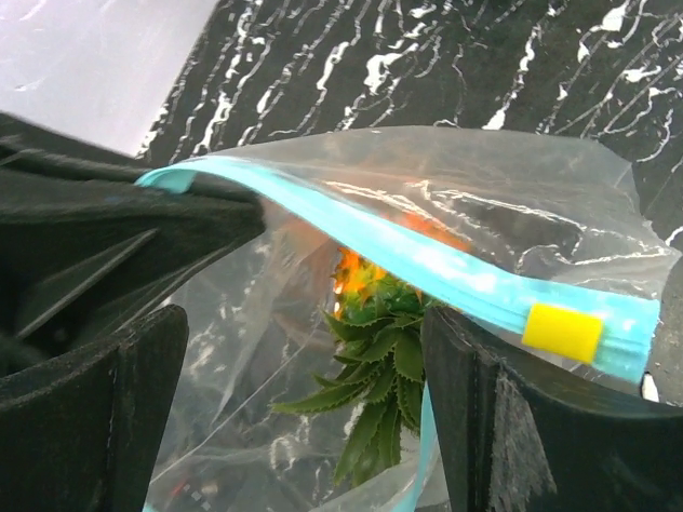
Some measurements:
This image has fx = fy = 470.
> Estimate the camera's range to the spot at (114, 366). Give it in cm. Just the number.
9.4
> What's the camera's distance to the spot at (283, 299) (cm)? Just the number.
42.8
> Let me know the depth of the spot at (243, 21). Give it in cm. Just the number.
52.9
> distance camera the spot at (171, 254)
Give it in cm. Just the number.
14.7
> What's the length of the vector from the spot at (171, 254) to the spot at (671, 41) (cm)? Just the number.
36.6
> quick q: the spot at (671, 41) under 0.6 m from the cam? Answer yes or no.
yes
